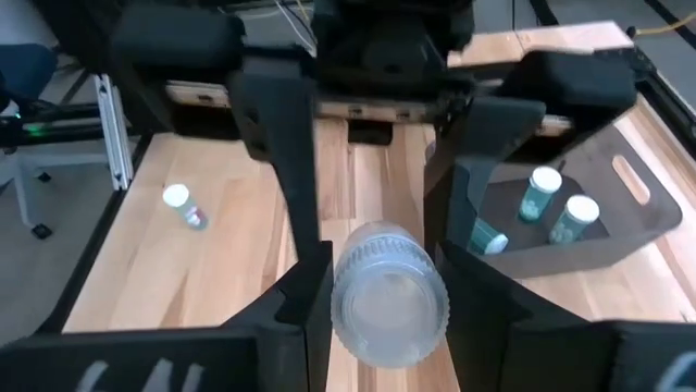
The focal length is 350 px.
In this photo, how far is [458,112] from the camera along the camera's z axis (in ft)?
0.500

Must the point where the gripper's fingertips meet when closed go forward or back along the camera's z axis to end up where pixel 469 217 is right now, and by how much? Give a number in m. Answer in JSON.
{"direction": "forward", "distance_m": 0.048}

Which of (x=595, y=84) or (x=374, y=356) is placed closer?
(x=374, y=356)

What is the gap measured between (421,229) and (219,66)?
309 mm

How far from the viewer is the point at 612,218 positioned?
1.166ft

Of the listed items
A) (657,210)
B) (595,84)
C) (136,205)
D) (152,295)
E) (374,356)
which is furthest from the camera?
(136,205)

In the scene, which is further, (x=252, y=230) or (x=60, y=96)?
(x=60, y=96)

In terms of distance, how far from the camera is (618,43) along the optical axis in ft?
1.773

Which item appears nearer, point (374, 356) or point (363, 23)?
point (374, 356)

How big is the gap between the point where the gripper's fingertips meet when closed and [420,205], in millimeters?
311

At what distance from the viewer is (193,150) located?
506mm

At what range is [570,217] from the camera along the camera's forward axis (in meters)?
0.319

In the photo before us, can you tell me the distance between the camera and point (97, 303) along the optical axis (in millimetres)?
378

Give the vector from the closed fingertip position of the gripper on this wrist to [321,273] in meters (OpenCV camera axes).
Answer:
(-0.019, 0.000, -0.028)

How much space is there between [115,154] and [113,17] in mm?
173

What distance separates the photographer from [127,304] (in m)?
0.374

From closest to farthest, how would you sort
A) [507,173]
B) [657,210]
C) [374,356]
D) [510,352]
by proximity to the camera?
[510,352] < [374,356] < [657,210] < [507,173]

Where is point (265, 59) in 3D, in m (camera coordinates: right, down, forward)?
(-0.034, -0.052, 0.133)

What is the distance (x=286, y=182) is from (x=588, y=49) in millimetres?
600

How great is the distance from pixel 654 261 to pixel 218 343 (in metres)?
0.440

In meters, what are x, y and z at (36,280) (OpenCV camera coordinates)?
(-1.225, 0.324, 1.333)

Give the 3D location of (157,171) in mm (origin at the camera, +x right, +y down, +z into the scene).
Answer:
(-279, -34, 489)

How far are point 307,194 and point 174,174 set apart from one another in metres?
0.409

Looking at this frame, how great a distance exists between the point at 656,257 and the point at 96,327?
575 mm

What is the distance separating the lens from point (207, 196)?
0.453 metres

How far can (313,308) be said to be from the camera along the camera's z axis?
0.069 metres

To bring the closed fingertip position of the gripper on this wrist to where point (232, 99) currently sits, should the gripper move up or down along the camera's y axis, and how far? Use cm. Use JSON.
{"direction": "up", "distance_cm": 5.7}
